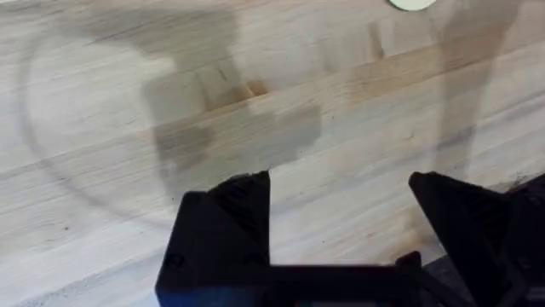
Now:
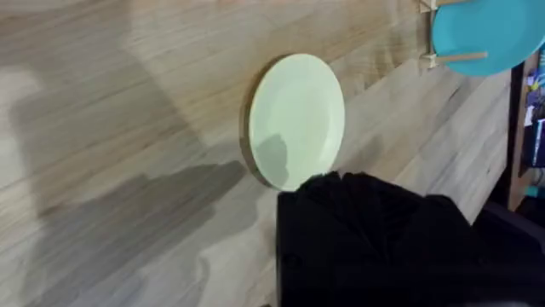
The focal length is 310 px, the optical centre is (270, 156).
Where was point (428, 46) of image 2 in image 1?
out of view
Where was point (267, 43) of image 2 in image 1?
out of view
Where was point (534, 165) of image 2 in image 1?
out of view
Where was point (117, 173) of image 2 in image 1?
out of view
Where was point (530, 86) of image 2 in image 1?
out of view
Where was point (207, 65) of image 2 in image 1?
out of view
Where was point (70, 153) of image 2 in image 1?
out of view
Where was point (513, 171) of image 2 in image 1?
out of view
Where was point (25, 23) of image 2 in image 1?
out of view
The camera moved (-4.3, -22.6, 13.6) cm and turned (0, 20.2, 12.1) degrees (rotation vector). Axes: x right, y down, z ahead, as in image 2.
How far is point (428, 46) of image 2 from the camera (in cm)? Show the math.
In image 1: out of view, so can't triangulate
Depth by eye ~ 41.6 cm
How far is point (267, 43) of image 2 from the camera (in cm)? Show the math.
In image 1: out of view, so can't triangulate
Depth by eye ~ 23.6 cm
